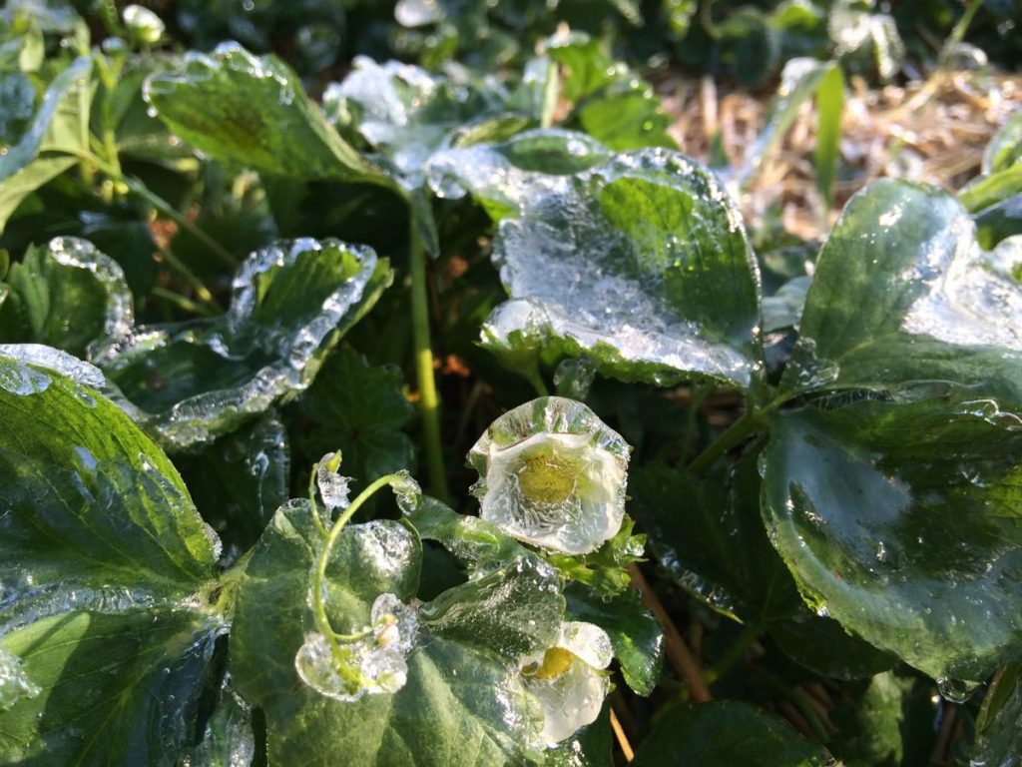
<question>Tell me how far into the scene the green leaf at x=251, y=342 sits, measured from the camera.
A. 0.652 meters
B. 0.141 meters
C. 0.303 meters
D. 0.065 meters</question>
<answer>C.</answer>
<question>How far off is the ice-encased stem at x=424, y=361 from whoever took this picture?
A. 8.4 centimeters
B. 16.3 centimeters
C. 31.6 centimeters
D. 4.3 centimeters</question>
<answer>C.</answer>
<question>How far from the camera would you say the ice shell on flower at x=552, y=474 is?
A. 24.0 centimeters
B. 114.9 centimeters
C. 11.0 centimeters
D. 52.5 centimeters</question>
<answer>A.</answer>
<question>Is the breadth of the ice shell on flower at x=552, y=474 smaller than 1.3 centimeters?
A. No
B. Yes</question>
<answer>A.</answer>
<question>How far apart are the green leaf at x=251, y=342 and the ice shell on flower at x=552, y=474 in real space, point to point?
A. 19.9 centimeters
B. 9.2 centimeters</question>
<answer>B.</answer>
